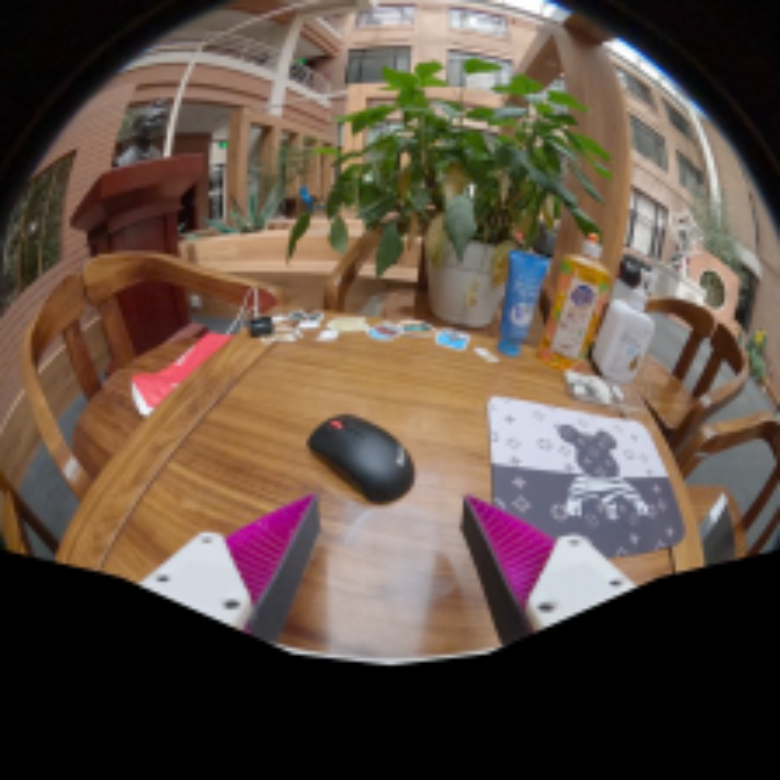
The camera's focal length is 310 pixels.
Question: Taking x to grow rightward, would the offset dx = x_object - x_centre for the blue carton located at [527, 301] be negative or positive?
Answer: Positive

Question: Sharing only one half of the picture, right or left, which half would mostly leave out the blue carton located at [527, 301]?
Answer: Left

